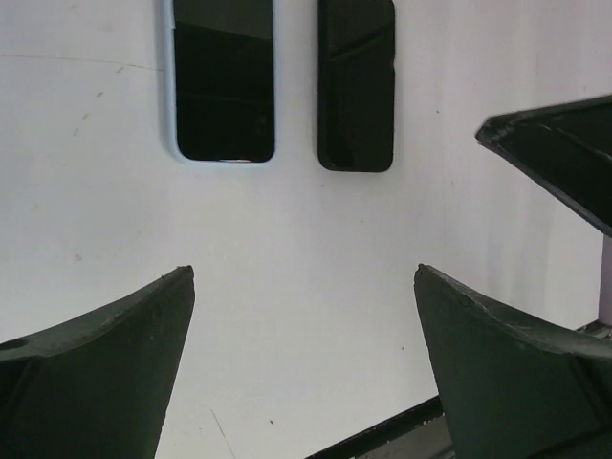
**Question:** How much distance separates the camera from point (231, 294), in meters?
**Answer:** Maybe 0.271 meters.

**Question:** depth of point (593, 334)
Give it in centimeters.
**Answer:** I'd estimate 64.0 centimeters.

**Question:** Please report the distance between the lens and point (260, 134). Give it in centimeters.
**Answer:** Roughly 26.1 centimeters.

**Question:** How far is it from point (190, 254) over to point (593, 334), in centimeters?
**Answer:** It comes to 70.9 centimeters.

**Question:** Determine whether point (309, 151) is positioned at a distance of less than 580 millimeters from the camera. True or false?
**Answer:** True.

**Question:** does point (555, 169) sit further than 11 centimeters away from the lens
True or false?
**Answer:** True.

